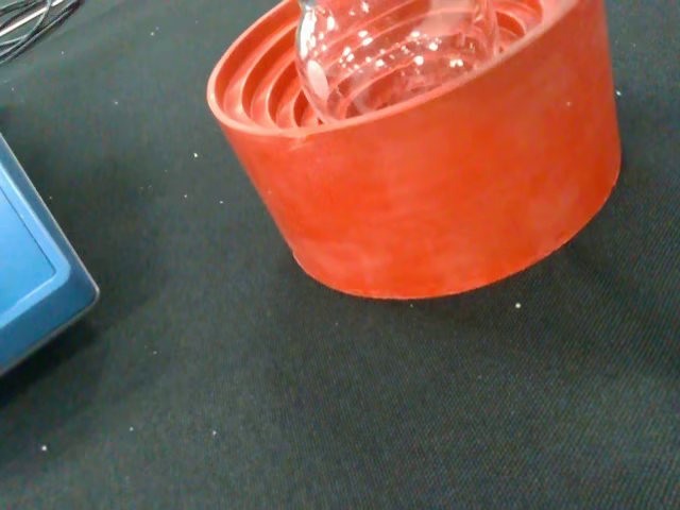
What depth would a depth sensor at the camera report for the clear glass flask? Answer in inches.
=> 6.0 inches, roughly.
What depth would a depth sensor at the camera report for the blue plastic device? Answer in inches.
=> Somewhere near 6.6 inches.
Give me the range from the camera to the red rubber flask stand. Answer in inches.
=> The depth is 5.1 inches.
